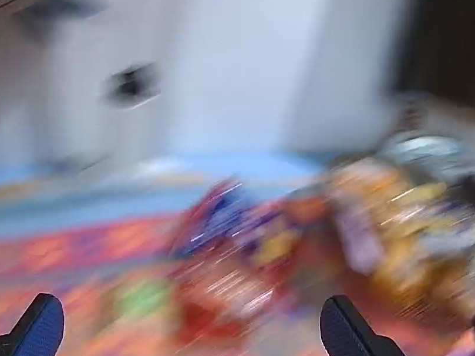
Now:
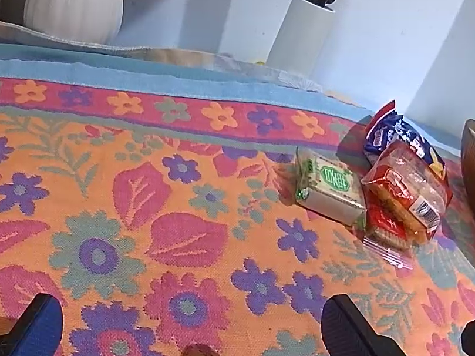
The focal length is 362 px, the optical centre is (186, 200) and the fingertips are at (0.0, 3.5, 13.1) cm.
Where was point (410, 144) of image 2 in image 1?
[234, 233]
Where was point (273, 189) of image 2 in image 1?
[92, 321]
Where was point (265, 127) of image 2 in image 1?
[90, 251]
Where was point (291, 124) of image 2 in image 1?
[114, 240]
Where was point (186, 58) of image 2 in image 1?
[15, 194]
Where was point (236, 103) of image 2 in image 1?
[61, 232]
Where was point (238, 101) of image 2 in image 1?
[63, 229]
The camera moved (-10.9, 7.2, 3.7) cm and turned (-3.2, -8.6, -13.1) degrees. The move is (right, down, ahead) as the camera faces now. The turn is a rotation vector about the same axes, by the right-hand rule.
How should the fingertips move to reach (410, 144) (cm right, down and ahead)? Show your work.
In image 1: (234, 233)
Lens distortion: too large to triangulate
Estimated depth: about 26.4 cm
Right of the camera: about 19.1 cm
Down from the camera: about -4.8 cm
From the fingertips = (right, down, depth) - fingertips = (19.1, -4.8, 26.4) - (0.0, 3.5, 13.1) = (19.1, -8.3, 13.3) cm
Between the fingers? no
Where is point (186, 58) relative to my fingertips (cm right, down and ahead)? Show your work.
In image 1: (15, 194)
Lens distortion: too large to triangulate
Estimated depth: about 32.5 cm
Right of the camera: about 0.0 cm
Down from the camera: about -13.5 cm
From the fingertips = (right, down, depth) - fingertips = (0.0, -13.5, 32.5) - (0.0, 3.5, 13.1) = (0.0, -17.0, 19.4) cm
Between the fingers? no
